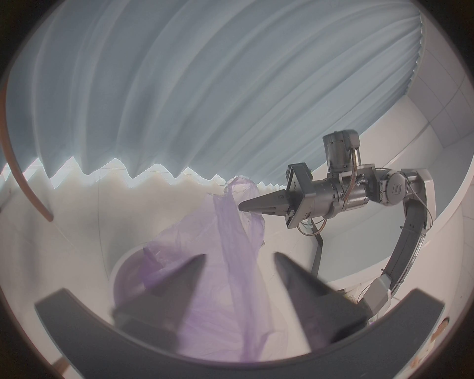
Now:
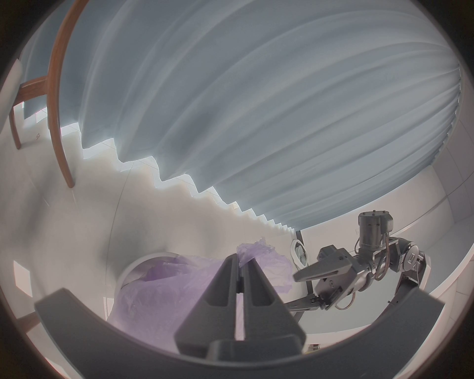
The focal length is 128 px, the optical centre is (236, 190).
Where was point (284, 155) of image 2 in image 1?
[247, 108]
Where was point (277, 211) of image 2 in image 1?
[262, 171]
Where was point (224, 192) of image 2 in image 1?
[201, 169]
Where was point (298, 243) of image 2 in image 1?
hidden
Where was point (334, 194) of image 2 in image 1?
[314, 139]
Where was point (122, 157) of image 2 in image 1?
[86, 170]
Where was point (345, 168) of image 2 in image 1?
[316, 108]
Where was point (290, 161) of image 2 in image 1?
[255, 113]
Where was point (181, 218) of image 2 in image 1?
[166, 208]
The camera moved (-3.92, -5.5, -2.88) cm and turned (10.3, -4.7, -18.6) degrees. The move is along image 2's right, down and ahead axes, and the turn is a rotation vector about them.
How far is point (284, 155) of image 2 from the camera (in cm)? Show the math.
Same point in image 1: (247, 108)
Lens distortion: too large to triangulate
Depth by eye ≈ 54.5 cm
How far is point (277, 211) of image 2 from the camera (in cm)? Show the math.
Same point in image 1: (262, 171)
Lens distortion: small
Corrected for the turn = (262, 171) rotated by (-10.3, 4.7, 18.6) degrees = (274, 205)
Shift in y = 205 − 211 = -6 px, too small to triangulate
Depth by eye ≈ 104.7 cm
